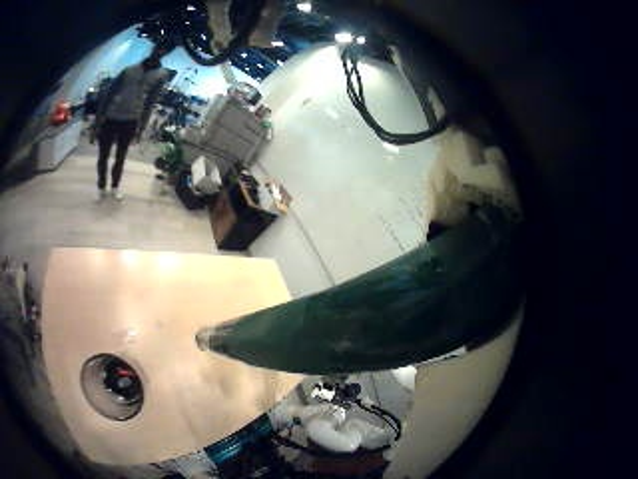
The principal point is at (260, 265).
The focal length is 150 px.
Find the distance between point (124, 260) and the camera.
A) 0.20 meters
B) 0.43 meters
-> B) 0.43 meters
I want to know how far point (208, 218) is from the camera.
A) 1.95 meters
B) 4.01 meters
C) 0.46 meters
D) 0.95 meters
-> A) 1.95 meters
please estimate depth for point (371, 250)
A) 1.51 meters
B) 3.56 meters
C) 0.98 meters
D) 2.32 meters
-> C) 0.98 meters
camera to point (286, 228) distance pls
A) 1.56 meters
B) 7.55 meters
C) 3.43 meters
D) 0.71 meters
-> A) 1.56 meters
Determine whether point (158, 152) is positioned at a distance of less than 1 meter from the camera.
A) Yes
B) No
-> B) No
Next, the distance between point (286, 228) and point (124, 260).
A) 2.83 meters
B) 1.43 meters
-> B) 1.43 meters
